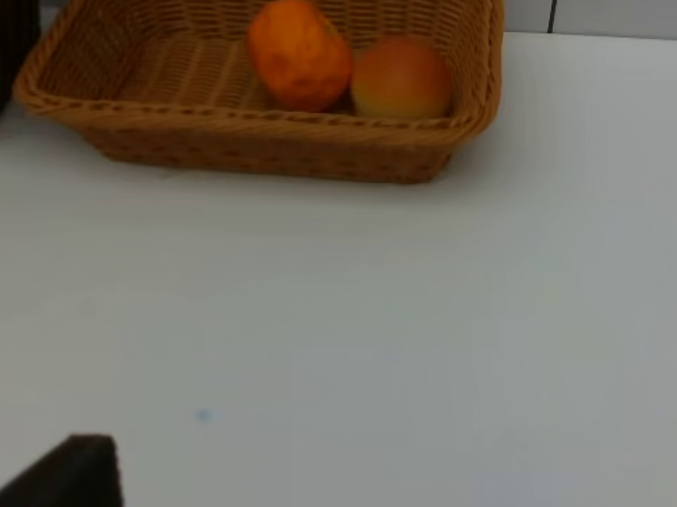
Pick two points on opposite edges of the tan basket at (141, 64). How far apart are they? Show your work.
True span: about 27.3 cm
Opposite edges: (33, 52), (500, 77)
Span in pixels = sqrt((500 - 33)^2 + (77 - 52)^2) = 468 px
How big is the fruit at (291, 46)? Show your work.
True span: about 7.0 cm
Opposite edges: (262, 9), (334, 101)
Span in pixels = sqrt((334 - 262)^2 + (101 - 9)^2) = 117 px
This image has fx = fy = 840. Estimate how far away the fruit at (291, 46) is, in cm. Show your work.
Distance from the camera = focal length * true span / span in pixels = 840 * 7.0 / 117 = 50.3 cm
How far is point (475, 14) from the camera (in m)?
0.550
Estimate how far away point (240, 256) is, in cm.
46.3
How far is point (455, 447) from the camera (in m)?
0.379
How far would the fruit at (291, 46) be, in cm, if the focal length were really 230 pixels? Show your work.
Distance from the camera = focal length * true span / span in pixels = 230 * 7.0 / 117 = 13.8 cm
